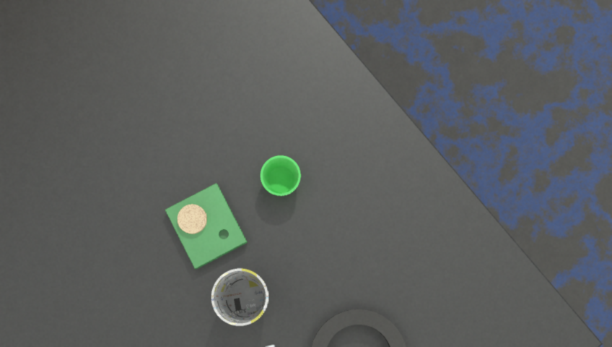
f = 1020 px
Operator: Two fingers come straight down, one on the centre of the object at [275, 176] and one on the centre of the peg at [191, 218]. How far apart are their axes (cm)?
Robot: 11.3 centimetres
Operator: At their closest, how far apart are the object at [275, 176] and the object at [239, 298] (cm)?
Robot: 9.3 centimetres
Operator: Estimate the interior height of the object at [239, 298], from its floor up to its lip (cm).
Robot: 9.3 centimetres
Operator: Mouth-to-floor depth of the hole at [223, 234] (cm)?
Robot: 0.8 centimetres
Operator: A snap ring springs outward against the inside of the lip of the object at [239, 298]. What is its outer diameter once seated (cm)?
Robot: 5.6 centimetres
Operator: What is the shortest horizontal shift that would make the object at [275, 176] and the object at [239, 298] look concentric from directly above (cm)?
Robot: 14.4 centimetres
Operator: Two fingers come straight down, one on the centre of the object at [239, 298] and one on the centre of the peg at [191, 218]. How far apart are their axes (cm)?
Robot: 10.8 centimetres
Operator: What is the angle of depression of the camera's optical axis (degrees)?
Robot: 82°
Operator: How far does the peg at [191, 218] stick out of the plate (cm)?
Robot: 0.7 centimetres
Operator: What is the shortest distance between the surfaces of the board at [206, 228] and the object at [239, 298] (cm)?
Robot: 3.1 centimetres
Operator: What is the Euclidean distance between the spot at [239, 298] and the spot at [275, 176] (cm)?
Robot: 14.9 centimetres
